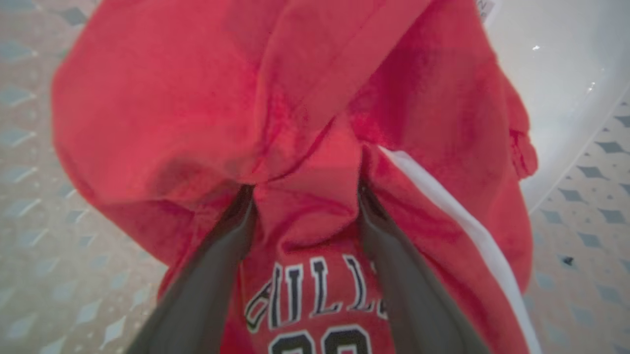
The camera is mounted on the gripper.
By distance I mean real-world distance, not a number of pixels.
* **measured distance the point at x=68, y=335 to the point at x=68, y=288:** 6.2 cm
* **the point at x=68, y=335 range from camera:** 19.8 cm
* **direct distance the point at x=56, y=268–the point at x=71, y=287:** 2.0 cm
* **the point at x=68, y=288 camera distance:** 17.9 cm
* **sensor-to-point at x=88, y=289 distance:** 17.8 cm
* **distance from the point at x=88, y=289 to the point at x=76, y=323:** 5.0 cm
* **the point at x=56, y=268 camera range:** 17.0 cm
